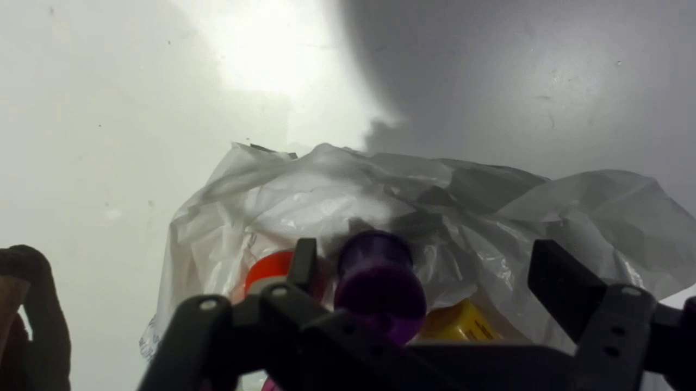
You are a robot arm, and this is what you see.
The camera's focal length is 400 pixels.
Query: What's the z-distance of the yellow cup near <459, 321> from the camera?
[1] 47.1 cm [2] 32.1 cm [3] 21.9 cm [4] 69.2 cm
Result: 3
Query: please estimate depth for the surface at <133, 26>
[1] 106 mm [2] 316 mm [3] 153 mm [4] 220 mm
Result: 4
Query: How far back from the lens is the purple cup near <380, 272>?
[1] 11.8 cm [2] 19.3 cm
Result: 2
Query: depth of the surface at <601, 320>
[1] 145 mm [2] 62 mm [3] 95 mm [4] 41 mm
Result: 3
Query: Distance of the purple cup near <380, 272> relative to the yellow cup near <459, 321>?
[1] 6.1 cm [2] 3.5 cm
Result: 1
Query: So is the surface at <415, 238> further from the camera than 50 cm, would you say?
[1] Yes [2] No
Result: 2
